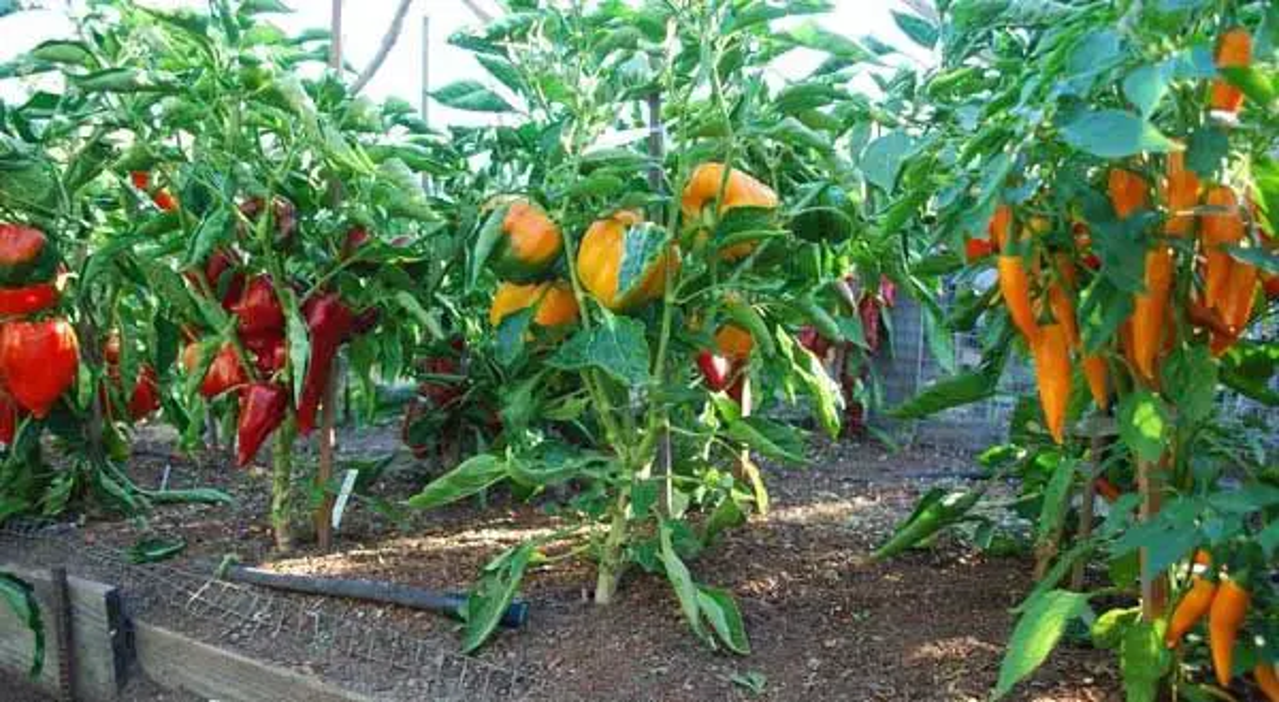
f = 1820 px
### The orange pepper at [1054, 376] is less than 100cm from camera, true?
No.

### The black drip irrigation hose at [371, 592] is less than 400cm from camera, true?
Yes.

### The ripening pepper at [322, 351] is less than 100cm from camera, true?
No.

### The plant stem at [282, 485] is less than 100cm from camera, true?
No.

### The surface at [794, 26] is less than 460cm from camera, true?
Yes.

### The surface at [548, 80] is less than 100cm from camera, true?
No.

